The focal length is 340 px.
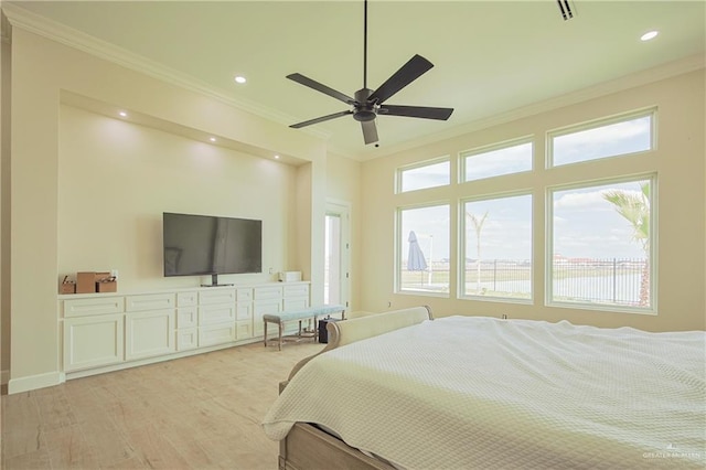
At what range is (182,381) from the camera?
135 inches

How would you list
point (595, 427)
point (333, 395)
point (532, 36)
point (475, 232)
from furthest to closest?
point (475, 232), point (532, 36), point (333, 395), point (595, 427)

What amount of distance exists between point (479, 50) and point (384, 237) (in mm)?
3894

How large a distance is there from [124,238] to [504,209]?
17.7 ft

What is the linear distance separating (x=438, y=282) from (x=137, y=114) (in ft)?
16.9

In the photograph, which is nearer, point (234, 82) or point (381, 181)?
point (234, 82)

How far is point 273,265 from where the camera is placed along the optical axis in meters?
5.69

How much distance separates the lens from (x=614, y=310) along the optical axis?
4258mm

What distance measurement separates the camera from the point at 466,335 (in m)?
2.38

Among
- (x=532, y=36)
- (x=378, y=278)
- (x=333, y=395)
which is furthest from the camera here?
(x=378, y=278)

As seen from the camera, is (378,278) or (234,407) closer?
(234,407)

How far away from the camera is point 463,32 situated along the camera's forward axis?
10.9ft

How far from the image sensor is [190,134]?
15.0ft

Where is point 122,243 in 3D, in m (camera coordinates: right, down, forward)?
(-2.79, 0.10, 4.07)

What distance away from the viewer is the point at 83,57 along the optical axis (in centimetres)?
353

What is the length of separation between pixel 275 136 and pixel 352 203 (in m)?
2.34

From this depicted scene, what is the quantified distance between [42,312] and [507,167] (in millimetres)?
6113

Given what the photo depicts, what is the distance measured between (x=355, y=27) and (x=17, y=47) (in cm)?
322

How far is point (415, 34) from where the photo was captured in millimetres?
3359

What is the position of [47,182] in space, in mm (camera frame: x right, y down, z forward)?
(-3017, -518, 3320)

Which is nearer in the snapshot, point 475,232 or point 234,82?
point 234,82

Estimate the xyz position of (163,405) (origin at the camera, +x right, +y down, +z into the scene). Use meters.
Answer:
(-1.61, 1.45, 2.86)

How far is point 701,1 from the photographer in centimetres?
294
